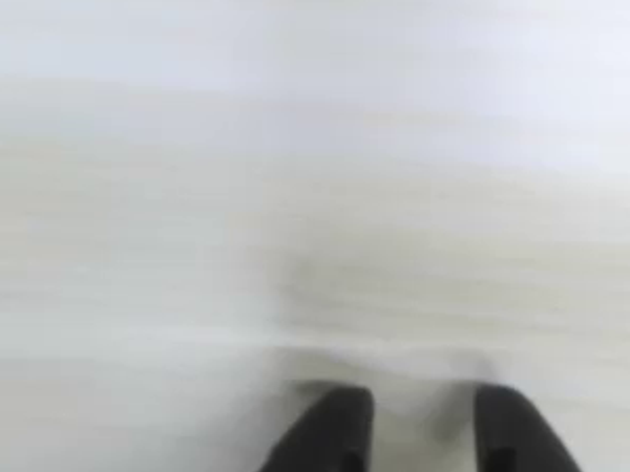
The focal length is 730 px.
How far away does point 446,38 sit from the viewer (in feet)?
0.410

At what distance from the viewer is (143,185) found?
129 millimetres

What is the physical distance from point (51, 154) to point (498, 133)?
7.9 cm

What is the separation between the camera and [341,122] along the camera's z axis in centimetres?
12.7

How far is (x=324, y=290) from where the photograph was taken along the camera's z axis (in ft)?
0.426

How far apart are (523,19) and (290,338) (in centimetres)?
7.0

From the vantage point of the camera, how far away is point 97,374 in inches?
5.23

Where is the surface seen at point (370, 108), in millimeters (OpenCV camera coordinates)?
(10, -23, 126)

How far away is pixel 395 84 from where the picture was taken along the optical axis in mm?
126

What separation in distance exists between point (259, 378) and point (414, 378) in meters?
0.028

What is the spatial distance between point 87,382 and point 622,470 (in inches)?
3.81

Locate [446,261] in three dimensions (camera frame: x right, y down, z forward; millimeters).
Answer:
(23, 4, 129)

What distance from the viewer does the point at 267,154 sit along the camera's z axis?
5.03 inches

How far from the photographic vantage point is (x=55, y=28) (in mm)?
127

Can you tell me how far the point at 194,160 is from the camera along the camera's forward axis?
12.8cm

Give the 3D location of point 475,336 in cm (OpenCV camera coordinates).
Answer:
(2.9, 1.8, 13.0)

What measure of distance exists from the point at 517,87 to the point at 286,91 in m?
0.041

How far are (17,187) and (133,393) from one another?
0.042 metres
